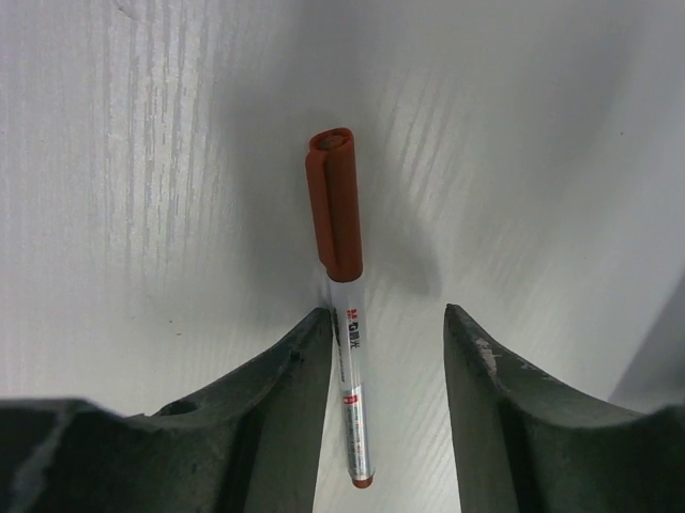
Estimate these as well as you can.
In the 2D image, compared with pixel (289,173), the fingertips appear lower.
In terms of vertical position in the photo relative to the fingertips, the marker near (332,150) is further up.
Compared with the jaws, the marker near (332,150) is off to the left.
